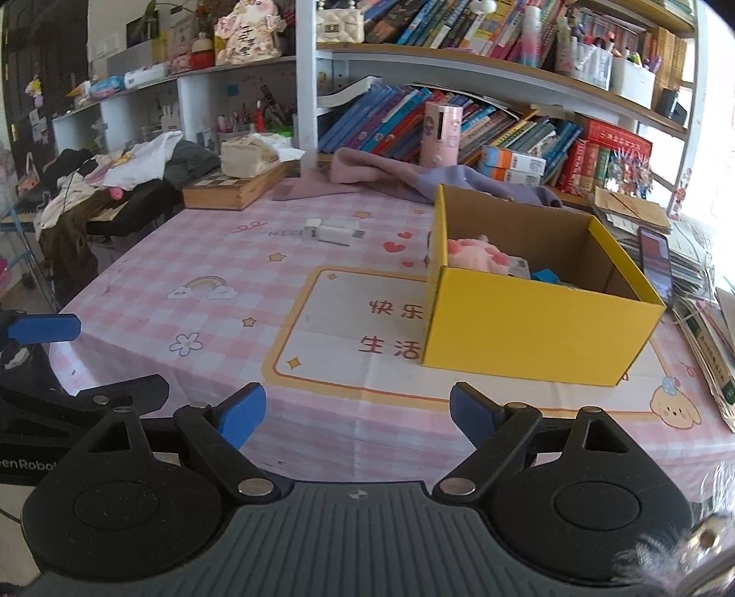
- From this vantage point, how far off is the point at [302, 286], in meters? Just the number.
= 0.436
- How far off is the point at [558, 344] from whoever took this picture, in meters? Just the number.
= 0.282
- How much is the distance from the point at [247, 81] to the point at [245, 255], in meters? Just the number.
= 0.800
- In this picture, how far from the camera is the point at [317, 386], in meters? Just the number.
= 0.314
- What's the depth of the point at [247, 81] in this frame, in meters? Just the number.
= 0.911
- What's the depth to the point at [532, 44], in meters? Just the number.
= 0.506
